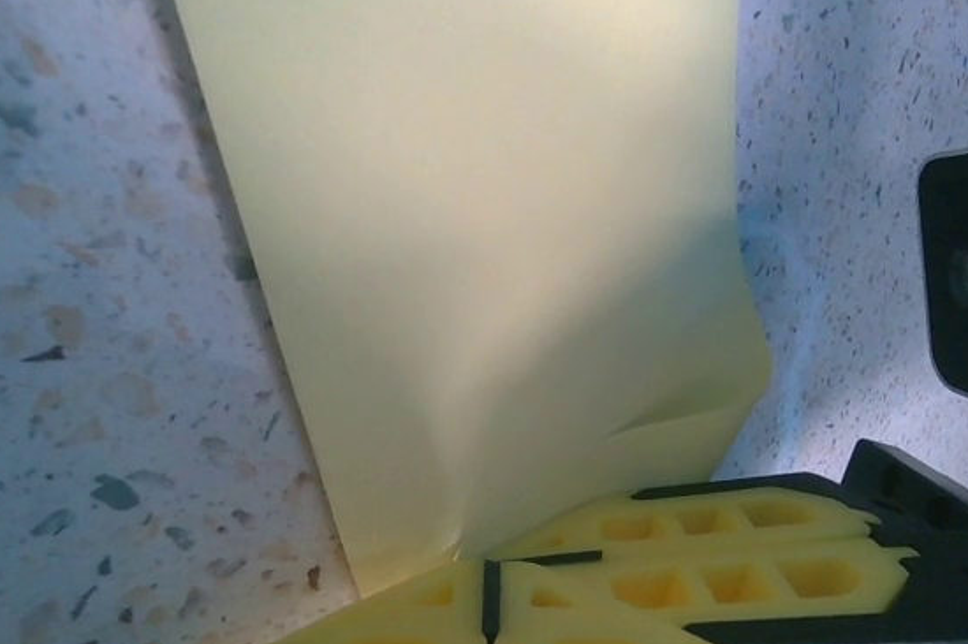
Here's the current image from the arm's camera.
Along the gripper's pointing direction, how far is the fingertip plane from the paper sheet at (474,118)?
0.9 inches
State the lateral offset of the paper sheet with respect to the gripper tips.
left: 0.1 inches
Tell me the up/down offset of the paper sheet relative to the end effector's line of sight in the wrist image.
up: 2.3 inches
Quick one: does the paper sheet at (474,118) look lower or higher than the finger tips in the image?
higher
